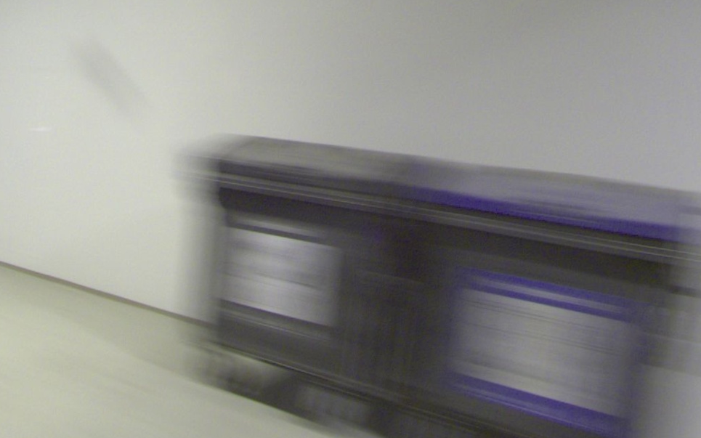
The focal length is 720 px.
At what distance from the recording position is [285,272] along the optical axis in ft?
12.6

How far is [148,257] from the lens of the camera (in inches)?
230

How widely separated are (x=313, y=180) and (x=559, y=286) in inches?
49.8

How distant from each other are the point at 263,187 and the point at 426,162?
1375mm

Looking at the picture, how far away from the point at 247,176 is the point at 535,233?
1.51 meters

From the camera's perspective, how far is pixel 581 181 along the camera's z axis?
369 centimetres

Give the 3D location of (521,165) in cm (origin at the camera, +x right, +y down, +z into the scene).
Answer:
(103, -32, 453)

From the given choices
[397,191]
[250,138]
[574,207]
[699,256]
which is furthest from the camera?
[250,138]

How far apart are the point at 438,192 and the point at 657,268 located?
3.24 feet

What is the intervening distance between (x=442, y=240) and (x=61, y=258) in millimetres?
4101

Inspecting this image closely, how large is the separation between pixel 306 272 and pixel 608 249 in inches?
56.8

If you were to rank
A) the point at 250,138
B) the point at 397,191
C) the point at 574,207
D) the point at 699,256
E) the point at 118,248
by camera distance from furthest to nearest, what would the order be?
the point at 118,248, the point at 250,138, the point at 397,191, the point at 574,207, the point at 699,256

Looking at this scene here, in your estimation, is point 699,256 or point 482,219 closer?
point 699,256

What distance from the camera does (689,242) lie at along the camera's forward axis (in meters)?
3.13

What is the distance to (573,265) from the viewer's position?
333cm

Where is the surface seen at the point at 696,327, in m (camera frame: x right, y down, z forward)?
(1.59, 0.48, 3.58)

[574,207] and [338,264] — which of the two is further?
[338,264]

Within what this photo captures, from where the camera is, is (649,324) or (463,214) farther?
(463,214)

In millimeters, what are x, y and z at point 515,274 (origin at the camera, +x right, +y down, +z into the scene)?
(750, 240, 3442)

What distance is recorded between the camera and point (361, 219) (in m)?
3.66

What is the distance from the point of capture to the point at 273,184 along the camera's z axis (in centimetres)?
385

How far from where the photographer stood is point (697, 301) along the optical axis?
3.32m

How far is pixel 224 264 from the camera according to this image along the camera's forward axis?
4.08 metres
